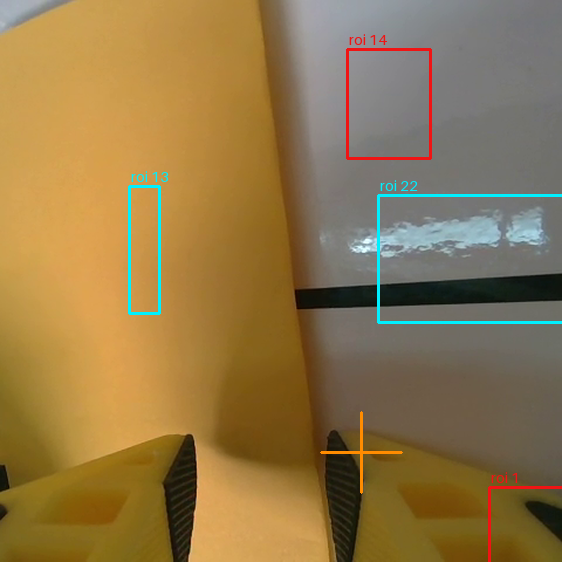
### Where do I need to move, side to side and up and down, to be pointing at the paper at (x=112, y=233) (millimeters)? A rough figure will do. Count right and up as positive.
-34, 37

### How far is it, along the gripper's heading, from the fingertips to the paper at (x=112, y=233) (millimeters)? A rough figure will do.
30

